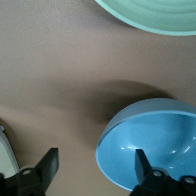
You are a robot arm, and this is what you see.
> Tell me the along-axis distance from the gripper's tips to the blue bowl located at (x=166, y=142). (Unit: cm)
About 4.7 centimeters.
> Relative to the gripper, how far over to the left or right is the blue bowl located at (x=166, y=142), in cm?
9.1 centimeters to the right.
